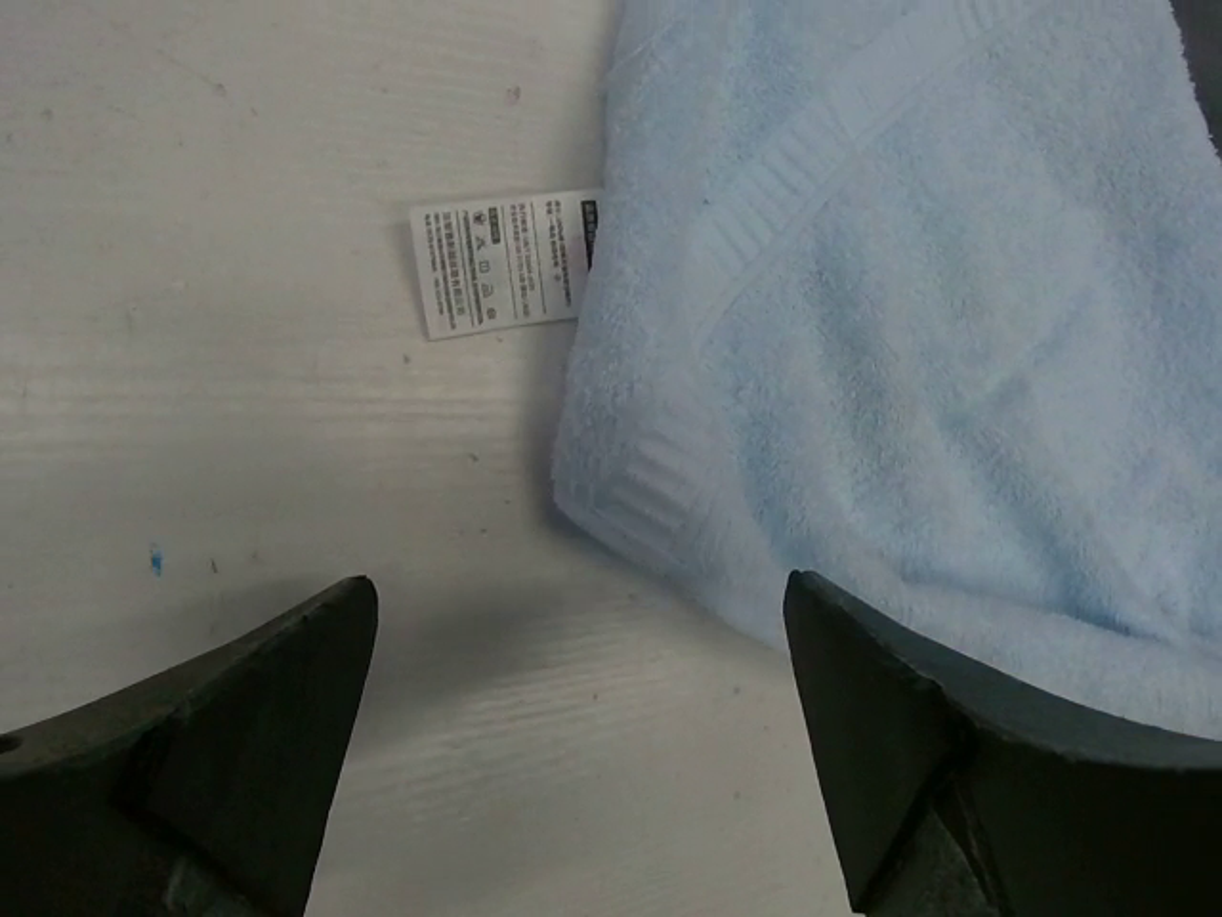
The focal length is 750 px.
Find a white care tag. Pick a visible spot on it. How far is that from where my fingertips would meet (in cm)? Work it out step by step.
Where the fingertips would meet: pixel (582, 588), depth ≈ 14.8 cm
White care tag: pixel (503, 262), depth ≈ 18.3 cm
Forward = object depth - fingertip depth = 18.3 - 14.8 = 3.5 cm
Right of the fingertips ≈ -2.1 cm
Down from the fingertips ≈ -7.4 cm
Total distance = √(forward² + right² + down²) = √(3.5² + (-2.1)² + (-7.4)²) = 8.5 cm
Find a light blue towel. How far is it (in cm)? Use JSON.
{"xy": [898, 352], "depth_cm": 23.8}
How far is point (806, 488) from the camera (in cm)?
22.2
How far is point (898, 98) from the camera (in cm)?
23.9
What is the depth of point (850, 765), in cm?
11.2
